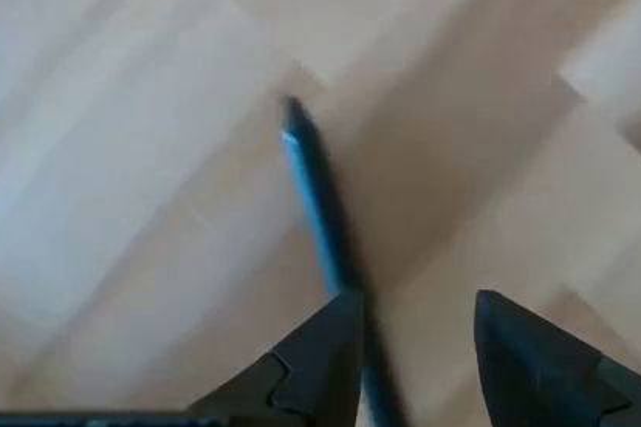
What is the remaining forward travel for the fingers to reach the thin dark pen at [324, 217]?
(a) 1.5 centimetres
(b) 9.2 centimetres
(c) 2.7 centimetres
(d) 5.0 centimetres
d
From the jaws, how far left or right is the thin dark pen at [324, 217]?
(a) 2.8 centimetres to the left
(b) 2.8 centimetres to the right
a
